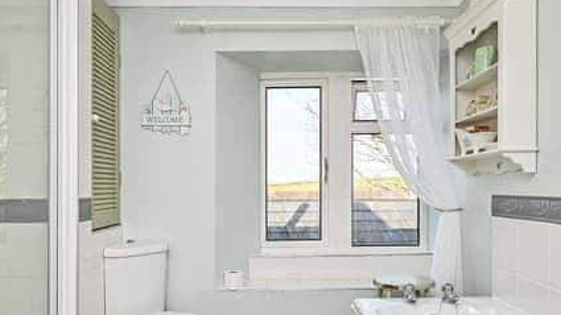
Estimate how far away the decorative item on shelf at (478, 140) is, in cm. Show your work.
Endpoints: (456, 141), (497, 136)
Actual span ≈ 19.9 cm
Apparent span = sqrt((497 - 456)^2 + (141 - 136)^2) = 41 px
Focal length ≈ 430 px
Depth = focal length * actual span / apparent span = 430 * 19.9 / 41 = 208.7 cm
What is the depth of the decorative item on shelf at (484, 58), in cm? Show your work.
Endpoints: (482, 45), (482, 73)
Actual span ≈ 12.6 cm
Apparent span = 73 - 45 = 28 px
Depth = focal length * actual span / apparent span = 430 * 12.6 / 28 = 193.5 cm
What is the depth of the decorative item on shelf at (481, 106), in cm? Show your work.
Endpoints: (465, 109), (497, 99)
Actual span ≈ 16.1 cm
Apparent span = sqrt((497 - 465)^2 + (109 - 99)^2) = 34 px
Depth = focal length * actual span / apparent span = 430 * 16.1 / 34 = 203.6 cm
